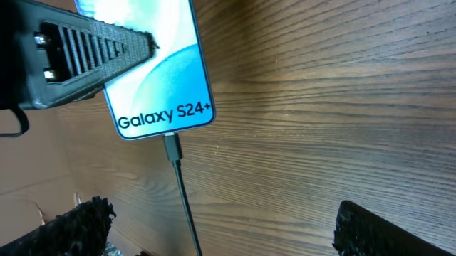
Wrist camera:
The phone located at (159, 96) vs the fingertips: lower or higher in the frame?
higher
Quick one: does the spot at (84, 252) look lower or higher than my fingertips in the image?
lower
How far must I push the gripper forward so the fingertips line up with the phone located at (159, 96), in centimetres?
~8.3 cm
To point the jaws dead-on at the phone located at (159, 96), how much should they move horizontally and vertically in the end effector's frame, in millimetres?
left: 47 mm; up: 24 mm
